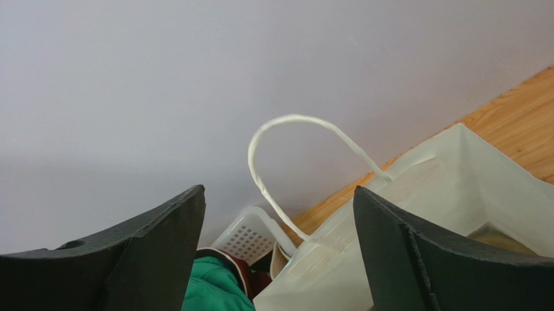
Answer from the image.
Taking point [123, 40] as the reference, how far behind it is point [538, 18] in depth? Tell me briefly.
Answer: Roughly 8.9 cm.
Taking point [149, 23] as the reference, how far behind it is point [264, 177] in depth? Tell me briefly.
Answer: Roughly 20.1 cm.
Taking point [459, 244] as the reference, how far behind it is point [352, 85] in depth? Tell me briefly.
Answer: Roughly 29.4 cm.
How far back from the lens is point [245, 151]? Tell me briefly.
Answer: Approximately 41.1 cm.
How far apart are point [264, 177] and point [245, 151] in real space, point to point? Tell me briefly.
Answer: Estimated: 7.1 cm.
